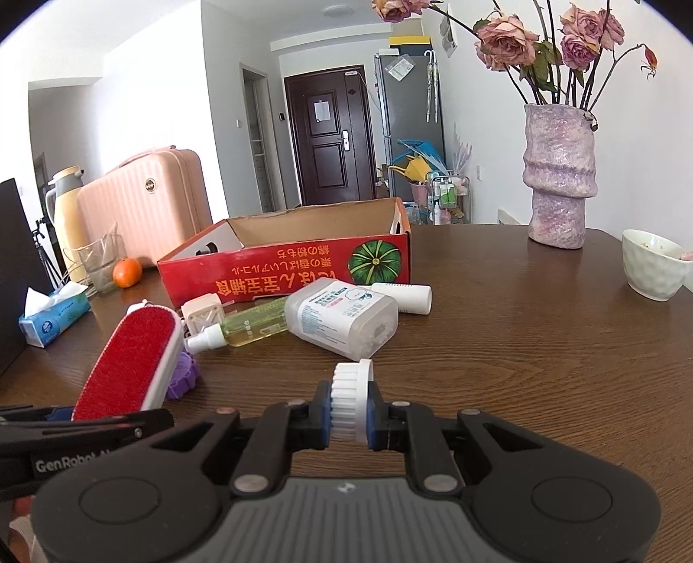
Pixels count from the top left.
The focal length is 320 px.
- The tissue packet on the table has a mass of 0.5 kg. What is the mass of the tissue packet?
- 0.5 kg
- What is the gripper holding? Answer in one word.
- Cap
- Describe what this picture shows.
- A robot gripper is over a dark wooden table that has various household items on it, in a room with white walls and a dark door at the back.
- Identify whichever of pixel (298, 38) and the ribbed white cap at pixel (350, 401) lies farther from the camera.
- Pixel (298, 38)
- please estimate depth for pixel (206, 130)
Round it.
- 233 centimetres
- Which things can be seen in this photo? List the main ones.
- Box, bottles, brush, tissues, orange, suitcase, vase, bowl, door
